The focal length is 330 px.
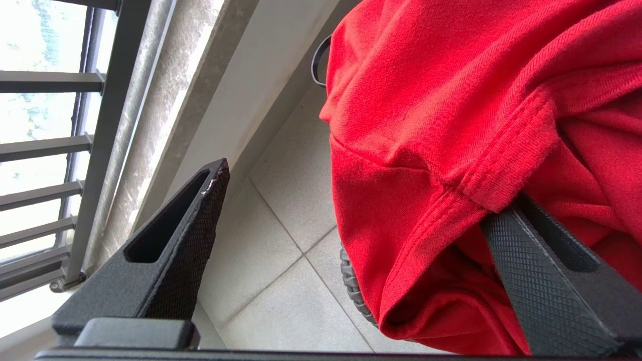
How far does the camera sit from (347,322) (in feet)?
2.492

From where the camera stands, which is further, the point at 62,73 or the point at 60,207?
the point at 60,207

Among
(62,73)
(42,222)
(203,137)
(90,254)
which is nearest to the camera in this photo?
(62,73)

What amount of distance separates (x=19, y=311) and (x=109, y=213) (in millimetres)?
382

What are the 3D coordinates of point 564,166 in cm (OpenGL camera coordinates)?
(7.0, 0.5, -9.2)

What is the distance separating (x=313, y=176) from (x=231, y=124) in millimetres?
216

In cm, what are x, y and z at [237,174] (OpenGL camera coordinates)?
(-19.1, 2.1, -77.7)

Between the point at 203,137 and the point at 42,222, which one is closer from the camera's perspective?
the point at 203,137

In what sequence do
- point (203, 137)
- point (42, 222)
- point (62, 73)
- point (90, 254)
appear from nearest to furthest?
point (62, 73), point (203, 137), point (42, 222), point (90, 254)

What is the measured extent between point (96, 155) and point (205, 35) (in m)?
0.310

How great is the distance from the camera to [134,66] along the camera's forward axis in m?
0.444

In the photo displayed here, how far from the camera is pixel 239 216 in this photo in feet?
2.907

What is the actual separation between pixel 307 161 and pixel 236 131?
172 mm

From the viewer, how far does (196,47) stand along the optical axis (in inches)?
15.64

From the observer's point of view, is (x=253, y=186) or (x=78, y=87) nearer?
(x=78, y=87)

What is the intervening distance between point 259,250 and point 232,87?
1.690 ft

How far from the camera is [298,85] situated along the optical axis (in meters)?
0.605

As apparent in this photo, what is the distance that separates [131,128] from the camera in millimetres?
531

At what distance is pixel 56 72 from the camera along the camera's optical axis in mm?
409

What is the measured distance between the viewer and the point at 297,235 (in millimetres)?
781

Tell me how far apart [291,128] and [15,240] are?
1.855 ft

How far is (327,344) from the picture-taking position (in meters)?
0.821

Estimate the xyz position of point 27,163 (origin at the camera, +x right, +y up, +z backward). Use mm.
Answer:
(-485, 32, -547)
